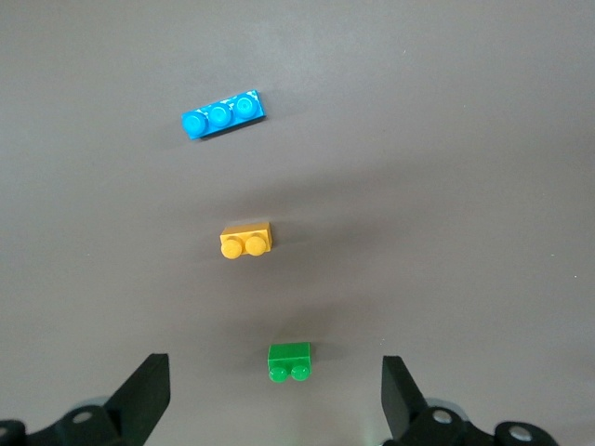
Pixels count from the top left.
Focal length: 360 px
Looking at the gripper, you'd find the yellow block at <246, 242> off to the left in this shot.
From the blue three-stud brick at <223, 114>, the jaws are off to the right as seen in the photo.
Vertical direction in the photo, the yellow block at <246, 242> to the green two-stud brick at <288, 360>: down.
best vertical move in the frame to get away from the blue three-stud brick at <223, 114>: down
